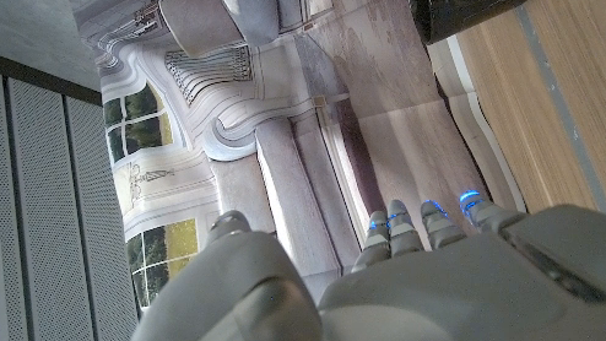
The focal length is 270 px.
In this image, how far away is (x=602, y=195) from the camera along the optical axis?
233mm

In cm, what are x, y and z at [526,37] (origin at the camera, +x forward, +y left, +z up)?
(28.9, -25.5, 13.9)

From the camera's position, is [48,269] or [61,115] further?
[61,115]

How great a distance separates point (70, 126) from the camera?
143.7cm

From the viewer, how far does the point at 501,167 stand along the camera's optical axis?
42.0 centimetres

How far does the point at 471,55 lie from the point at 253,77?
0.423 meters

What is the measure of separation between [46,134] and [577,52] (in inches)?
69.50

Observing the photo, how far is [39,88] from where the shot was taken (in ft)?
4.574

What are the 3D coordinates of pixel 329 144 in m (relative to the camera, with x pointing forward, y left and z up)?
(0.482, -0.049, 0.042)

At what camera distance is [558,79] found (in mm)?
254

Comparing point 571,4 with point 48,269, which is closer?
point 571,4

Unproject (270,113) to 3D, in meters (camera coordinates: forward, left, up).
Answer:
(0.538, 0.060, 0.099)

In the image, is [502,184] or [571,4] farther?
[502,184]

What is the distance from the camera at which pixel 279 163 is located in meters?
0.522

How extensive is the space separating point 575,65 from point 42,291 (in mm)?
1614

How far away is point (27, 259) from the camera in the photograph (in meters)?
1.135

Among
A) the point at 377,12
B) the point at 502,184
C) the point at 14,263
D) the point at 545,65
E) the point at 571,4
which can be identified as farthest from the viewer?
the point at 14,263

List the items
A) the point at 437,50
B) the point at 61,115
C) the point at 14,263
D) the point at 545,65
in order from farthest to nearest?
1. the point at 61,115
2. the point at 14,263
3. the point at 437,50
4. the point at 545,65

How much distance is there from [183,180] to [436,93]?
1.952 ft

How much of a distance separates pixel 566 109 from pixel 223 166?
590 millimetres

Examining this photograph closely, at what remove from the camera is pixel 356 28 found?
1.867 feet

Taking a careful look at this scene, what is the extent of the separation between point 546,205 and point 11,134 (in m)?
1.750

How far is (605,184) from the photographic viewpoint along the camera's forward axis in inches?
8.91
